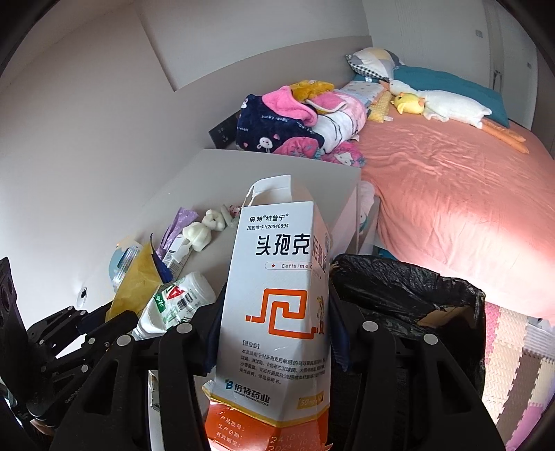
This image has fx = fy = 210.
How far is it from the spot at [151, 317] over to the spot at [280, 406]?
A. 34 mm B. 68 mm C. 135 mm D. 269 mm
D

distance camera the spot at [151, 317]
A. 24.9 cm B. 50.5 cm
A

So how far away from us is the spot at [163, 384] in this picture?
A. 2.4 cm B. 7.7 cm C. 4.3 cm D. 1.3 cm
C

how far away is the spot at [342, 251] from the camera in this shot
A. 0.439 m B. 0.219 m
A

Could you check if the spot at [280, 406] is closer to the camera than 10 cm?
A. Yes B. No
A

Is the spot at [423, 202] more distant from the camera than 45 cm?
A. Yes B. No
A

